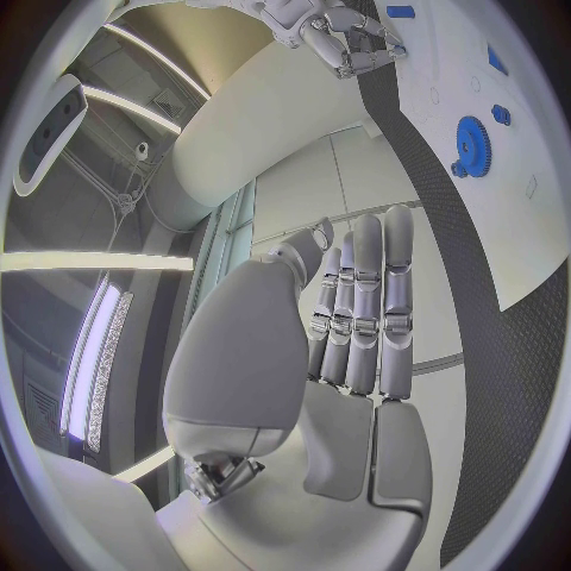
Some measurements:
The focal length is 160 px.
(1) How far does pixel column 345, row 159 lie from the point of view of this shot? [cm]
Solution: Somewhere near 129.3 cm.
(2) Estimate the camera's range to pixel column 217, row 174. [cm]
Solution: It's 136.0 cm away.
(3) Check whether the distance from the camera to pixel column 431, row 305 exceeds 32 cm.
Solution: yes
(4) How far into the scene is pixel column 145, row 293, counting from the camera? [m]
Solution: The depth is 1.451 m.
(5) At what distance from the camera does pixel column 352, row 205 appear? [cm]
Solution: The depth is 112.8 cm.
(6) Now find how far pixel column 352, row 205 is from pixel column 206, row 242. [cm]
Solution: Close to 173.0 cm.
